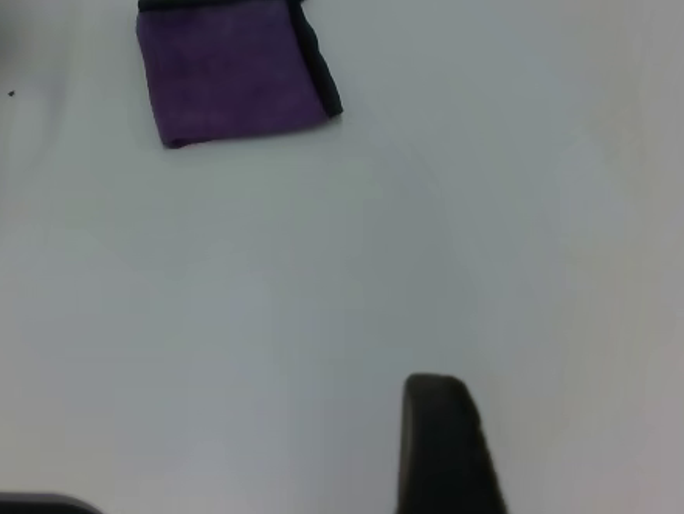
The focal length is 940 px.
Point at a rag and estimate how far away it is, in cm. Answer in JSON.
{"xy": [228, 73], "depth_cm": 58.9}
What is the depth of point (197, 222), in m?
0.538
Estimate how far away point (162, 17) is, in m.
0.612
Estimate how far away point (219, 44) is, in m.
0.601
